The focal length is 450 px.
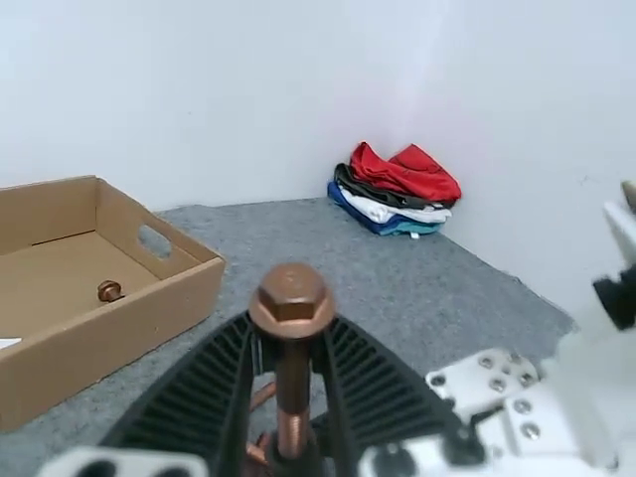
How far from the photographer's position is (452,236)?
0.777 metres

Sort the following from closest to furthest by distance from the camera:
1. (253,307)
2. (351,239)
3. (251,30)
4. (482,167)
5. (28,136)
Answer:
(253,307) → (28,136) → (251,30) → (351,239) → (482,167)

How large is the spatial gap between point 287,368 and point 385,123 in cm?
71.6

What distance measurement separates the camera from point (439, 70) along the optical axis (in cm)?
74.8

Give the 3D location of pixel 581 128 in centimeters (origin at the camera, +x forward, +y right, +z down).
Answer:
(61.1, 36.0, -14.9)

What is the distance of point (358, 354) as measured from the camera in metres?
0.106

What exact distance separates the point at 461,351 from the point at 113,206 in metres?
0.403

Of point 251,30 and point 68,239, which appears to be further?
point 251,30

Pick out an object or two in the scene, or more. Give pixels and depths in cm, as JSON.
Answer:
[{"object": "copper bolt", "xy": [289, 299], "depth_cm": 11.5}]

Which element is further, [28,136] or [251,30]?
[251,30]

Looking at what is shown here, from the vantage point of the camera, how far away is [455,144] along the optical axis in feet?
2.454

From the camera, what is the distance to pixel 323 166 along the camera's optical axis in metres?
0.742

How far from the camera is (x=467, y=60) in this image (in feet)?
2.335

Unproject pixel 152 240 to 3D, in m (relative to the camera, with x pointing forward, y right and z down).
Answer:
(0.516, -0.188, 0.002)

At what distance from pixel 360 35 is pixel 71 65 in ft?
1.282

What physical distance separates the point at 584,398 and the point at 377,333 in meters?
0.351

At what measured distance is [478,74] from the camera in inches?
27.65

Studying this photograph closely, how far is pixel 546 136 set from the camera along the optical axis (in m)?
0.646
